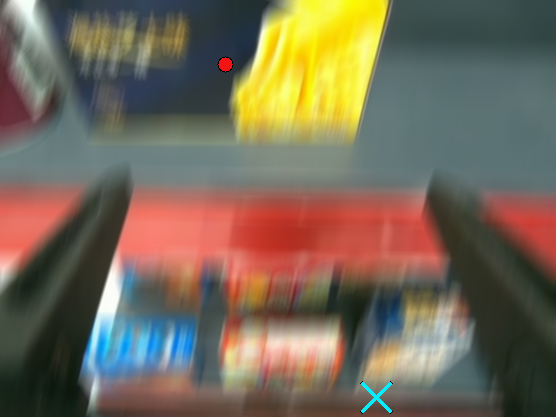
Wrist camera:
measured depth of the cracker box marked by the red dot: 7.7 in
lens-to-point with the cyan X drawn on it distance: 20.4 in
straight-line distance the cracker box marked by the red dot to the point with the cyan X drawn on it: 19.2 in
